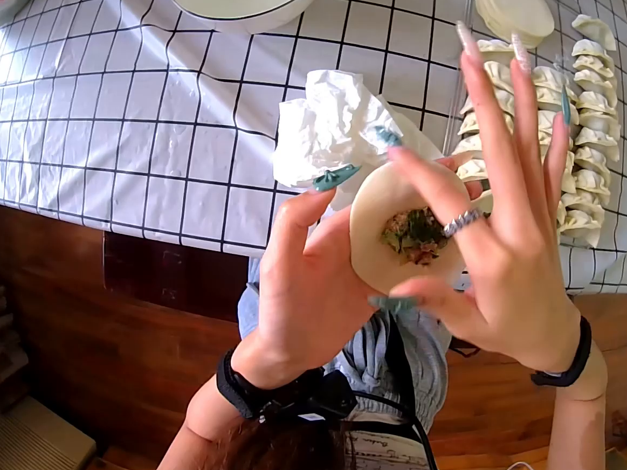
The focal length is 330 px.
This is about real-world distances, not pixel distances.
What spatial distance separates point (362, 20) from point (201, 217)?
22.1cm

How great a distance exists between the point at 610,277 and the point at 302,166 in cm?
37.7

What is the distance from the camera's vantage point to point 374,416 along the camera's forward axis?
1.095 feet

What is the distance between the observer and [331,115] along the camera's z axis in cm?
23.1

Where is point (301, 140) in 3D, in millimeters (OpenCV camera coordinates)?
(-9, -67, 230)

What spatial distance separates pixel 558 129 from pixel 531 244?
2.27 inches

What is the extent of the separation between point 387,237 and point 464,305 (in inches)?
2.26

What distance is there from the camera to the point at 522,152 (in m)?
0.124

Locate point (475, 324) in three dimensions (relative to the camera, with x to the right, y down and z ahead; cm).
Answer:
(7.7, 4.4, 14.1)

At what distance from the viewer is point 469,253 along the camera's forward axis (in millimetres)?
134

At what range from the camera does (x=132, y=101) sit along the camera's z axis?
0.834ft

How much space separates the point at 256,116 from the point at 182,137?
0.221 feet

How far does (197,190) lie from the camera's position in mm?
267

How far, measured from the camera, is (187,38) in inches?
9.68

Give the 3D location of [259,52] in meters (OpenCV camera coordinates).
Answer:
(-0.049, -0.154, 0.248)

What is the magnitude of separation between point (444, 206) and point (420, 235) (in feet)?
0.117

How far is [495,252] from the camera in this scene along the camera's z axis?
0.411 ft

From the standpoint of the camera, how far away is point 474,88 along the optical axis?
0.117m
